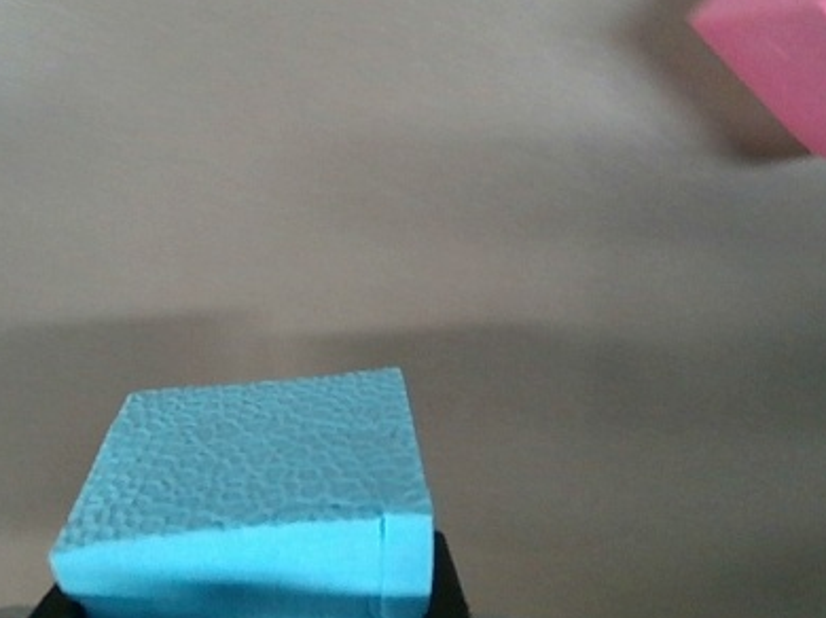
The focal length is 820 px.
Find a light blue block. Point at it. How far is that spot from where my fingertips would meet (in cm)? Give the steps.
Where the fingertips would meet: pixel (268, 594), depth ≈ 16.4 cm
Light blue block: pixel (244, 540), depth ≈ 11.9 cm
Ahead = object depth − fingertip depth = 11.9 − 16.4 = -4.5 cm
Right of the fingertips ≈ -0.1 cm
Down from the fingertips ≈ -2.5 cm
Total distance = √(ahead² + right² + down²) = √((-4.5)² + (-0.1)² + (-2.5)²) = 5.1 cm
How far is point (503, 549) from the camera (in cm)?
27.5
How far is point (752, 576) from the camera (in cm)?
28.4
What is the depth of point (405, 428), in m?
0.15
